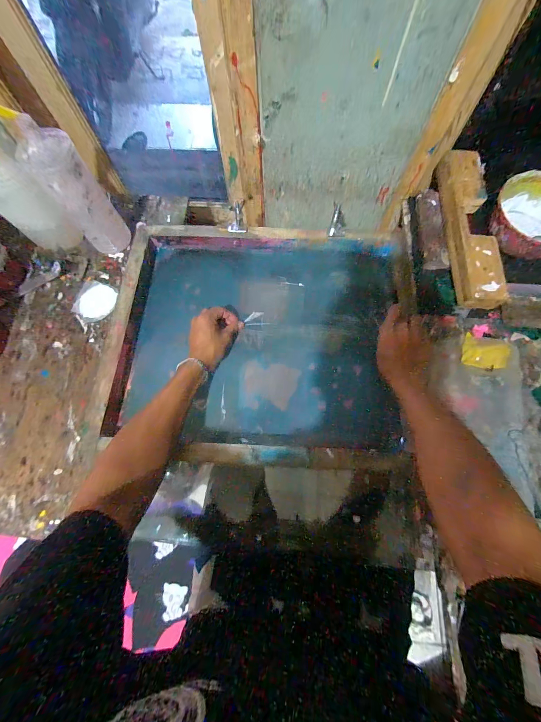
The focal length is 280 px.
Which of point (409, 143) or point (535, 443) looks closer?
point (535, 443)

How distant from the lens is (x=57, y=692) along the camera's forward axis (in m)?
0.237

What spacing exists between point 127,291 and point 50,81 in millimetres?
447

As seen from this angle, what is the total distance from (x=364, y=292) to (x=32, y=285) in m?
0.693

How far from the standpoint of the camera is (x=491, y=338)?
1.675 ft

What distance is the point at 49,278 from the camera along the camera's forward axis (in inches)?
23.05

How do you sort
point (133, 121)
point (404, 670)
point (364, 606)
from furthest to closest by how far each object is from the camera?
point (133, 121) → point (364, 606) → point (404, 670)

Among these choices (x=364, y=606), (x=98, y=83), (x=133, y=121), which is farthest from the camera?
(x=133, y=121)

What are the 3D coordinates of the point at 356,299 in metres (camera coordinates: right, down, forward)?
(0.171, -0.122, 0.546)

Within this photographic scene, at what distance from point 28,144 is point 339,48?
483mm

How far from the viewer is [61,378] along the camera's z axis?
1.715 ft

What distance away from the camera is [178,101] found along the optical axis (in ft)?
6.447

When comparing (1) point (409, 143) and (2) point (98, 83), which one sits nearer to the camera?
(1) point (409, 143)

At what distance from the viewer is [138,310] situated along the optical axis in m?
0.542

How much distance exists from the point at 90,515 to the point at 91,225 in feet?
1.694

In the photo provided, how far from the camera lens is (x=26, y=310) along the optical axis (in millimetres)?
572

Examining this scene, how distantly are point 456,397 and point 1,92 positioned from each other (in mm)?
1006

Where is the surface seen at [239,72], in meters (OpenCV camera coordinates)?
(-0.050, -0.468, 0.446)

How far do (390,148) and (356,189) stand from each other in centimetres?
9.8

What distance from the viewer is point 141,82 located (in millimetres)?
1841

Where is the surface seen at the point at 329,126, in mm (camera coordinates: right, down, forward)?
(108, -431, 506)

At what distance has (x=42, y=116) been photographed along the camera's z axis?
0.576 metres

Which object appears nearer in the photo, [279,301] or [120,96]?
[279,301]
